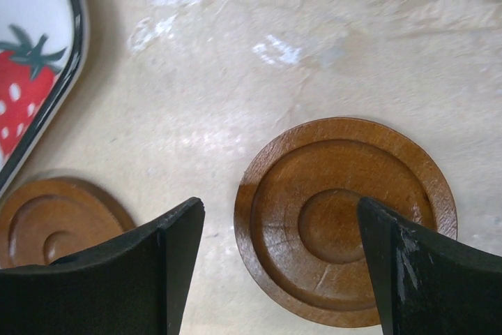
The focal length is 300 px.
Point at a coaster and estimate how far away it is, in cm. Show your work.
Position in the image: (340, 160)
Endpoints: (267, 294), (408, 139)
Size in pixels = sqrt((408 - 267)^2 + (294 - 139)^2) = 210 px
True size: about 10.9 cm
Distance = focal length * true size / size in pixels = 300 * 10.9 / 210 = 15.6 cm
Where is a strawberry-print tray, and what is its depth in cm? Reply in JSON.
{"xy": [35, 29], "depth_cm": 17.4}
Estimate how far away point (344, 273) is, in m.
0.158
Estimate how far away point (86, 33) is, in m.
0.155
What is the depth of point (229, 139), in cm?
16.6
